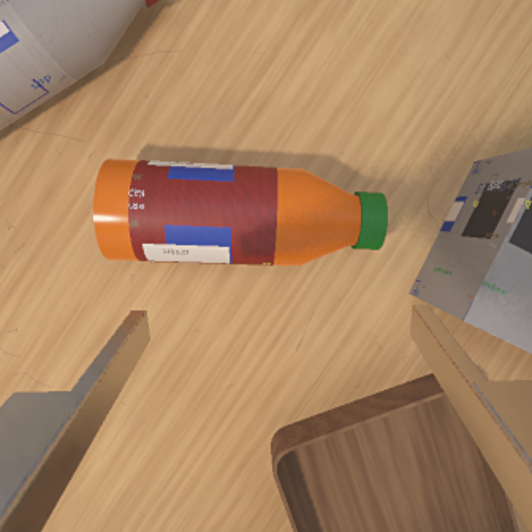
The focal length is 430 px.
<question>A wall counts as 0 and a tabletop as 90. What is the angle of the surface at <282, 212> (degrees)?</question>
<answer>about 85°</answer>
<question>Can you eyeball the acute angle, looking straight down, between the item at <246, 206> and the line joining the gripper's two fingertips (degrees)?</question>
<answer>about 3°</answer>
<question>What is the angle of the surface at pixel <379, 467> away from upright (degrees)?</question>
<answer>about 90°</answer>
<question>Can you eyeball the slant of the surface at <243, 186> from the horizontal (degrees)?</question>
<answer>about 34°</answer>
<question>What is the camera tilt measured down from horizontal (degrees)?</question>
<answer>about 83°</answer>
